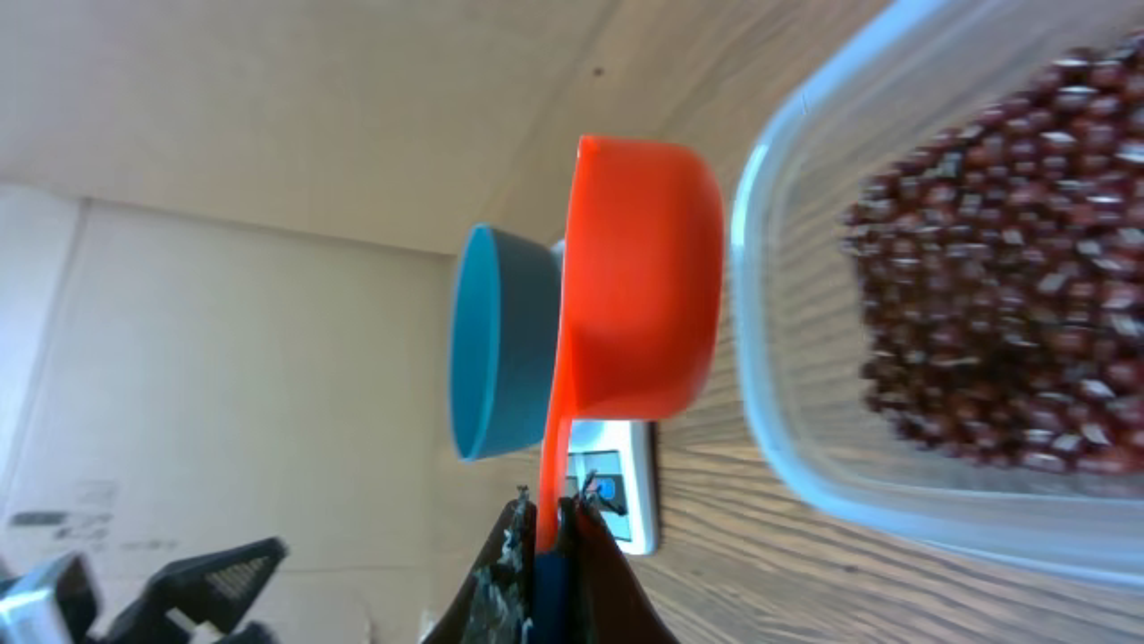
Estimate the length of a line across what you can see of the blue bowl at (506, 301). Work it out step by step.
True size ~ 14.1 cm
Edge pixels: (493, 455), (512, 236)
Size in pixels = sqrt((512 - 493)**2 + (455 - 236)**2) = 220 px
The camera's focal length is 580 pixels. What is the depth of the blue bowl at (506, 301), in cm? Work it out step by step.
Distance = focal length * true size / size in pixels = 580 * 14.1 / 220 = 37.2 cm
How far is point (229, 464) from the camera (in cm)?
104.6
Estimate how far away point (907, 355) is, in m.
0.164
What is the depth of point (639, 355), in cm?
10.2
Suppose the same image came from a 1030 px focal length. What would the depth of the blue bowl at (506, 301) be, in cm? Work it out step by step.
Distance = focal length * true size / size in pixels = 1030 * 14.1 / 220 = 66.0 cm
